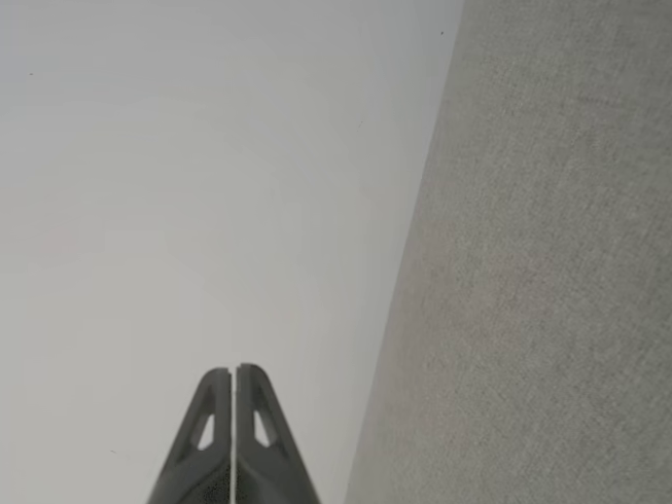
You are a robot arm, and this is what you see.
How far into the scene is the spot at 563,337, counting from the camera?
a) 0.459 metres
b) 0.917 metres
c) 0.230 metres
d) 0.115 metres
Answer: c) 0.230 metres
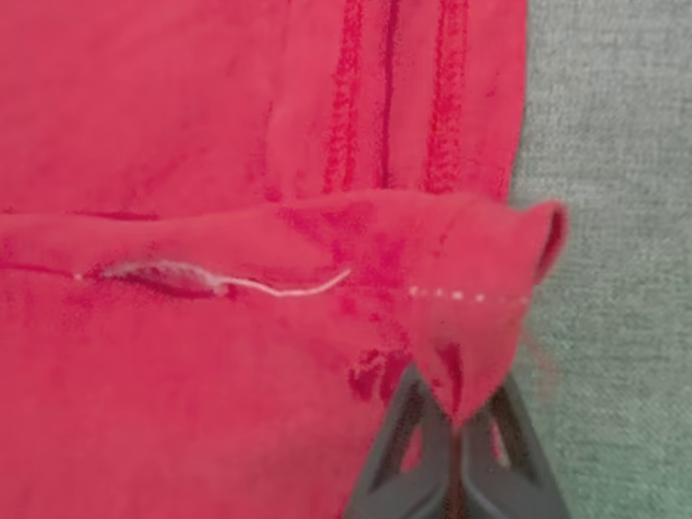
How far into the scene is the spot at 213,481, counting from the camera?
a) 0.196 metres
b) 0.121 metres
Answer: b) 0.121 metres
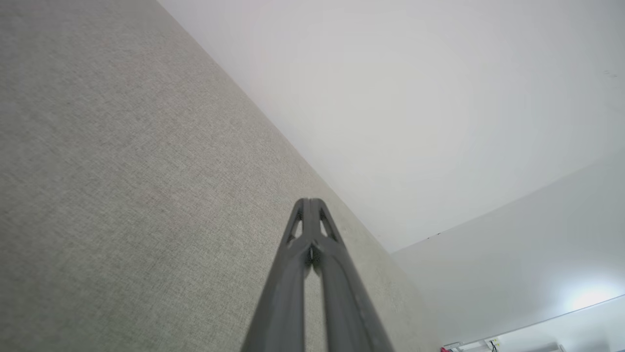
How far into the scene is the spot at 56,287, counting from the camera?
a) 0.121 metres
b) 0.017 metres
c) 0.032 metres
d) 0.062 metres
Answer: a) 0.121 metres
